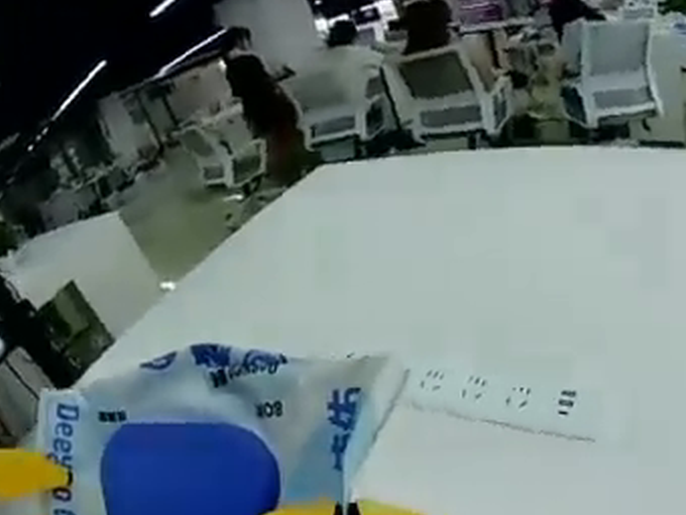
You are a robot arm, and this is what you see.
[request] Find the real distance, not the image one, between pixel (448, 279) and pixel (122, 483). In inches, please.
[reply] Best guess: 16.6 in.
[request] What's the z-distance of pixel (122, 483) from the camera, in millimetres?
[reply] Looks like 146 mm.
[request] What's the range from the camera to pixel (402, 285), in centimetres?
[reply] It's about 51.8 cm away.
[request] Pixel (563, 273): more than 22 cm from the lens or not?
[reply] Yes
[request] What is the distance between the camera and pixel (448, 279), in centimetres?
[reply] That's 49.6 cm.
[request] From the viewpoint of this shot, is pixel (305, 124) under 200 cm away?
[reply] No
